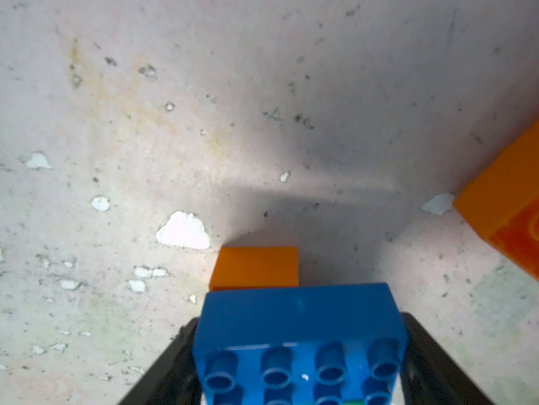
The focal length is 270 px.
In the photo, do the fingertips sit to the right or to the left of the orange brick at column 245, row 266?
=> right
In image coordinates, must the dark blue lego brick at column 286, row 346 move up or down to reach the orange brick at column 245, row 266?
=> up
